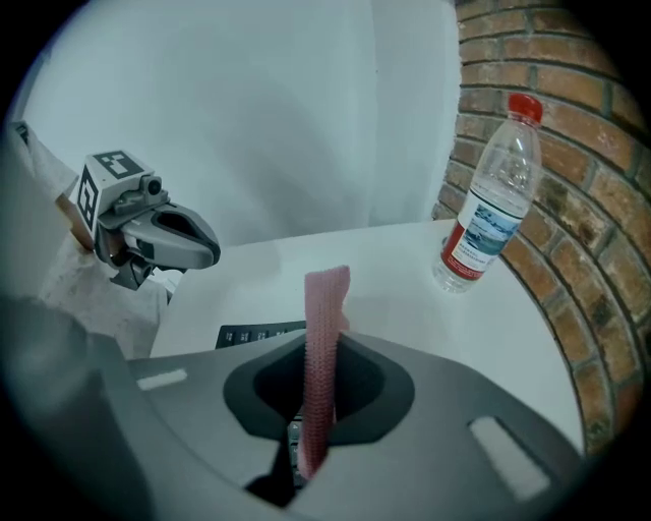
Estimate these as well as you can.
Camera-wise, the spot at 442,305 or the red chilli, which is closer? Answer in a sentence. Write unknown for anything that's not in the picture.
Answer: unknown
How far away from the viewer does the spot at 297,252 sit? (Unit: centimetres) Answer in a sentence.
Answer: Looking through the camera, the spot at 297,252 is about 25.6 centimetres away.
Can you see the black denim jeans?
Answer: No
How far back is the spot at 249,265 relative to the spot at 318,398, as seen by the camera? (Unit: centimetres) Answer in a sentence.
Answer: The additional distance from the camera to the spot at 249,265, beyond the spot at 318,398, is 17.6 centimetres.
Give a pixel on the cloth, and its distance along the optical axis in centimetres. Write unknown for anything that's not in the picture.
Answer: 326,300, 9.2 centimetres
